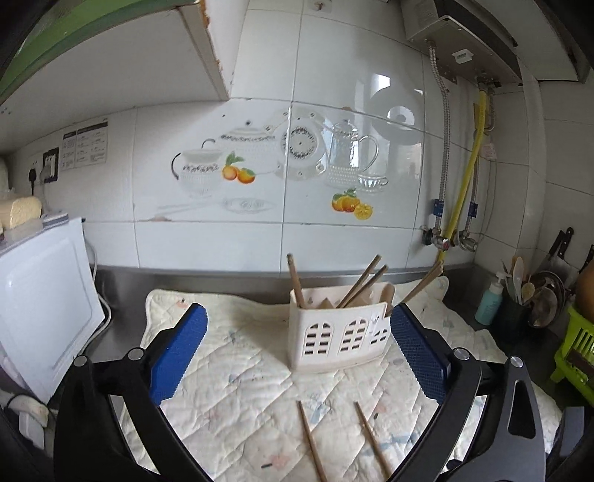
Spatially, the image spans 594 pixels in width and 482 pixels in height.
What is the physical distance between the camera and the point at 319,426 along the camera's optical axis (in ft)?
0.81

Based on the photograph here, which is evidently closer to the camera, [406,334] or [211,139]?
[406,334]

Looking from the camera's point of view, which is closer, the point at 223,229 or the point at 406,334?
the point at 406,334

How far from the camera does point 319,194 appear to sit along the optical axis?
0.46 meters

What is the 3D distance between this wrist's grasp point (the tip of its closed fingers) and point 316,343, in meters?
0.24

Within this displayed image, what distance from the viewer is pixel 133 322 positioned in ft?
1.34

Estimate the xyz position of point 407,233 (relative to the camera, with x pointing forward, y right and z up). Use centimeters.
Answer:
(53.3, 27.1, 1.7)

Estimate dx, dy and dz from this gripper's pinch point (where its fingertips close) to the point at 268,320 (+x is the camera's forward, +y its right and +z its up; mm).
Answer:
(346, -67, -142)

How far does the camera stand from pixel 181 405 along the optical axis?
0.798 ft

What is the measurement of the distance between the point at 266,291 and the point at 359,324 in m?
0.22

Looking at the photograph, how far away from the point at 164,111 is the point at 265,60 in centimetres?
22.9

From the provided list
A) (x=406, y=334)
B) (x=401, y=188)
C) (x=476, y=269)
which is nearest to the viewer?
(x=406, y=334)

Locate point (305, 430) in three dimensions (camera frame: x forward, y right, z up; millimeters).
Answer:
(237, 9, -266)

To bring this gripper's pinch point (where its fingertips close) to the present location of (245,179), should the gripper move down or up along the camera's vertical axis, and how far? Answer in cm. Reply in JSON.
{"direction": "up", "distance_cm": 15.2}

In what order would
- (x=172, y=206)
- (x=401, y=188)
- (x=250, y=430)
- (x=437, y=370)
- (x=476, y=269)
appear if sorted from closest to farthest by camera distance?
(x=437, y=370)
(x=250, y=430)
(x=172, y=206)
(x=401, y=188)
(x=476, y=269)

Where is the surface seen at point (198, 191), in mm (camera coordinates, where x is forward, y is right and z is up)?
(412, -198, 96)

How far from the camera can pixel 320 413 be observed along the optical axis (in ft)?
0.88

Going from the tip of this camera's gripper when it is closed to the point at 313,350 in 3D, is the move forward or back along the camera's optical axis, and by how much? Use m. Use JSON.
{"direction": "forward", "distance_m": 0.209}

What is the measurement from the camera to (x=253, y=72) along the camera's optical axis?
1.178 ft

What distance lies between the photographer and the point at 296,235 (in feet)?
1.57

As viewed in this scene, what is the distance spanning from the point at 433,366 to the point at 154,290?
507 millimetres

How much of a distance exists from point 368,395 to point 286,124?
1.689 feet

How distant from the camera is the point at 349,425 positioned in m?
0.25

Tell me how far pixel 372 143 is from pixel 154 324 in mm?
620

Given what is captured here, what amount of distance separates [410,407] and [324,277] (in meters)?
0.33

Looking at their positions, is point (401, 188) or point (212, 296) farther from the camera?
point (401, 188)

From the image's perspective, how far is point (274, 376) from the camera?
339 mm
